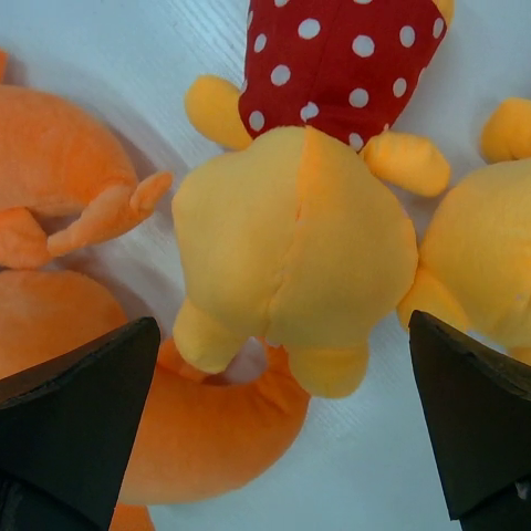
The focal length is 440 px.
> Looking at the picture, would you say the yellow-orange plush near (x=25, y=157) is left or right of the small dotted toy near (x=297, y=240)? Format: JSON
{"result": "left"}
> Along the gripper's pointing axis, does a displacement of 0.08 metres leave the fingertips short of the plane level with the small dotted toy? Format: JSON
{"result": false}
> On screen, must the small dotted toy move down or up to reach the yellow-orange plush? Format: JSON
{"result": "up"}
